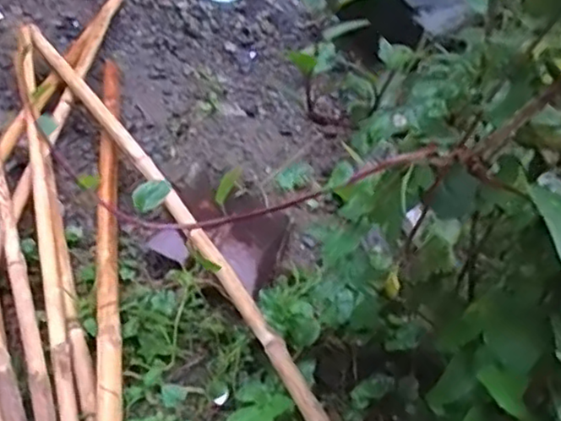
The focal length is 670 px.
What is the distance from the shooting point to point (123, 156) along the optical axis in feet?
4.421

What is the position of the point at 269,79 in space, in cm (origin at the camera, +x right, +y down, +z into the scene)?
(-2.9, -30.9, 160.7)

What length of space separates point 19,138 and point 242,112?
0.489m

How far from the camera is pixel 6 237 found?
44.51 inches

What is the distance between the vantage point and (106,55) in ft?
5.240

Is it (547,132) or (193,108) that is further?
(193,108)

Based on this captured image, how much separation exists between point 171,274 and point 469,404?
54.5 cm

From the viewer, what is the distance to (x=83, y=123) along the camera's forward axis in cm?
144.8

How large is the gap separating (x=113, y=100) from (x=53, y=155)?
196mm

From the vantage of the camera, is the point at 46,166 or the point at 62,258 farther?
the point at 46,166

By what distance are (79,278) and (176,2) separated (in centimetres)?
88.6

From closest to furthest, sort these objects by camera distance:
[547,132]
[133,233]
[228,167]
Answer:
[547,132]
[133,233]
[228,167]

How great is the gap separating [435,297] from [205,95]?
2.628ft

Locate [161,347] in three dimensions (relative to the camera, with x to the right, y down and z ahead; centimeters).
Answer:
(-19.9, 23.0, 109.1)

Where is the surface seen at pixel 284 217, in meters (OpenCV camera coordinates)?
(0.006, 0.014, 1.292)

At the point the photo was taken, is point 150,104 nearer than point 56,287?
No

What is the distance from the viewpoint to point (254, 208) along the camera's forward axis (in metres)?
1.280

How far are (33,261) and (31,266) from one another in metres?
0.011

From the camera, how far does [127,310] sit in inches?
42.16

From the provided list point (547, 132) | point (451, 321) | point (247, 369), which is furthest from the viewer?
point (247, 369)

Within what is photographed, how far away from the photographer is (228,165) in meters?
1.423

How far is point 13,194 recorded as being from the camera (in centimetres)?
119.9

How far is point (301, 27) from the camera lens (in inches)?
67.03
